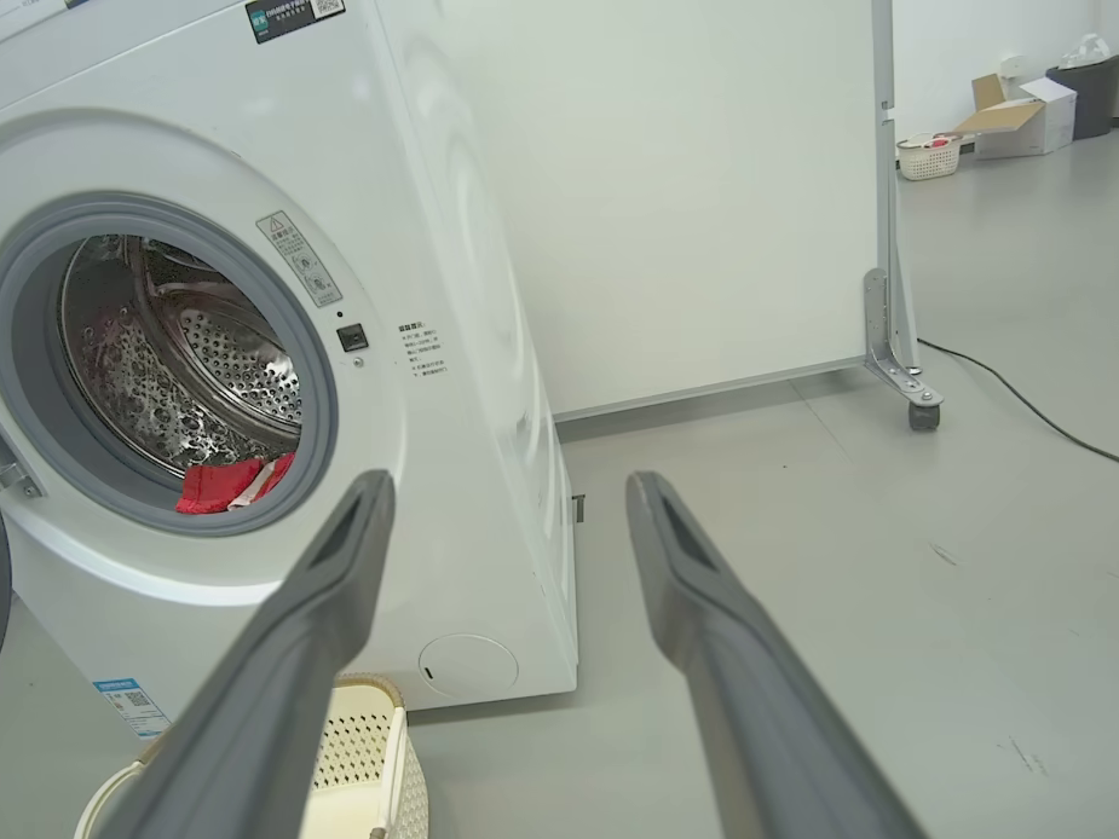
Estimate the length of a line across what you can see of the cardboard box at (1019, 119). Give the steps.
True size ≈ 33.1 cm
Endpoints: (971, 116), (1073, 123)
Apparent size = √((1073 − 971)² + (123 − 116)²) = 102 px
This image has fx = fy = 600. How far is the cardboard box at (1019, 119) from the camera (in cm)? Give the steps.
Distance from the camera = focal length × true size / apparent size = 600 × 33.1 / 102 = 194.7 cm
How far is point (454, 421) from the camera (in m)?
0.476
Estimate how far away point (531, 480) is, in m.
0.598
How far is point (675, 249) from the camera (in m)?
0.930
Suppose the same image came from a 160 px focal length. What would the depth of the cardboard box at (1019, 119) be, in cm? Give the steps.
Distance from the camera = focal length × true size / apparent size = 160 × 33.1 / 102 = 51.9 cm
